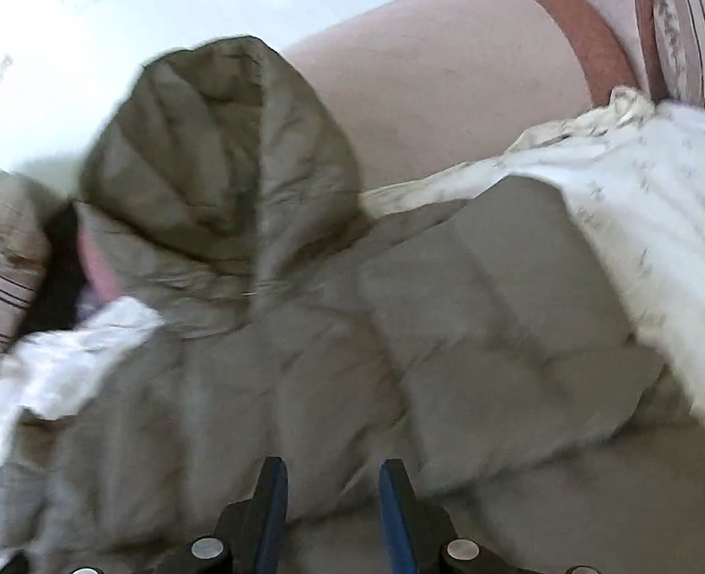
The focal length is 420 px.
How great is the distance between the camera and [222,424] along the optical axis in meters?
0.231

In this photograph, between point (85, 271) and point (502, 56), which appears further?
point (85, 271)

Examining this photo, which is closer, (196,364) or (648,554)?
(648,554)

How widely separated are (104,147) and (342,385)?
0.327 meters

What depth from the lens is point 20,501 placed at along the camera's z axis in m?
0.269

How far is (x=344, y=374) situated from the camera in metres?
0.220

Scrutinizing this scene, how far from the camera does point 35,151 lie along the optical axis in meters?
0.653

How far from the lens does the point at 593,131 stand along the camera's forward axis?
396 mm

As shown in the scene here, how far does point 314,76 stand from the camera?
0.456 m

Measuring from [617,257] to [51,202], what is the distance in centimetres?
96.8

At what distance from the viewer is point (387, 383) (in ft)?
0.686

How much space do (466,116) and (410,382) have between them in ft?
1.169

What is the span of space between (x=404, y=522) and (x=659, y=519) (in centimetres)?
12.4

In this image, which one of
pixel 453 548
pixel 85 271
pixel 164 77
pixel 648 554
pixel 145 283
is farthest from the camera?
pixel 85 271

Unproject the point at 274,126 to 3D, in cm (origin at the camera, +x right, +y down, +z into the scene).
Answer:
(-6.7, -14.5, 35.0)

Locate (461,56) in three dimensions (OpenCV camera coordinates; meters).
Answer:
(0.128, -0.276, 0.425)

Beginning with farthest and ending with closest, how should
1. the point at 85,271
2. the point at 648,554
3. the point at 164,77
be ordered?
the point at 85,271, the point at 164,77, the point at 648,554

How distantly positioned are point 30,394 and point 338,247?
0.549 meters

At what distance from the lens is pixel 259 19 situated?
0.612 m

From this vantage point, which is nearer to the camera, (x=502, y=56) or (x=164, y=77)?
(x=164, y=77)

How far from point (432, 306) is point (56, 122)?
825mm

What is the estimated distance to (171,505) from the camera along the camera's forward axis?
20.3cm

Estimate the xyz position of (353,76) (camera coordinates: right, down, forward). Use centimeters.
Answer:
(0.4, -24.9, 44.6)
